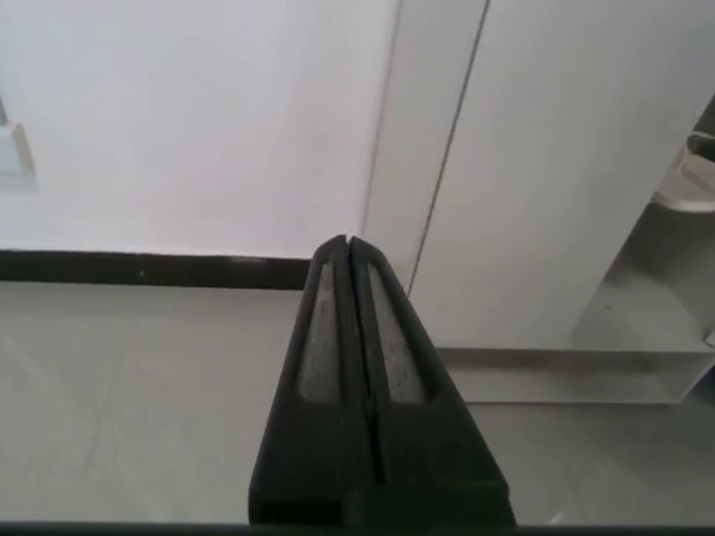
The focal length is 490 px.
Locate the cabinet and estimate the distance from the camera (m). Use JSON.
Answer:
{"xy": [548, 177], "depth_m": 0.404}

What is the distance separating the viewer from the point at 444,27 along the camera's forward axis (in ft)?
1.093

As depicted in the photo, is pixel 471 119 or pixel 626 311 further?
pixel 626 311

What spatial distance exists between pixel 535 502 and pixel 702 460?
0.233m

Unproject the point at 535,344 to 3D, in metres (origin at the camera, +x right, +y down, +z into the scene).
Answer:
(0.189, 0.082, 0.545)

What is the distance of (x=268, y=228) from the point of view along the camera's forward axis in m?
0.621

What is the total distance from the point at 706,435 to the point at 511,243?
42.9 cm

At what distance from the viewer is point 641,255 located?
68.5cm

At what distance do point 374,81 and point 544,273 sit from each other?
0.871 ft

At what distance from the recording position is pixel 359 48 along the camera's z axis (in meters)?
0.509

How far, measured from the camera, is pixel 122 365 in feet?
1.819

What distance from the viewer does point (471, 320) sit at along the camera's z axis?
0.500 metres

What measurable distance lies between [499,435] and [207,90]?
0.514m

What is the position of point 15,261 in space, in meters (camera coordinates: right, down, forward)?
(-0.441, -0.009, 0.584)

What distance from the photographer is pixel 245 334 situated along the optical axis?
24.28 inches

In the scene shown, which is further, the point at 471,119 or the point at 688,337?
the point at 688,337

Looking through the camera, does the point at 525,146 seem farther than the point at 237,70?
No

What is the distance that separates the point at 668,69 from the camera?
36.2 cm
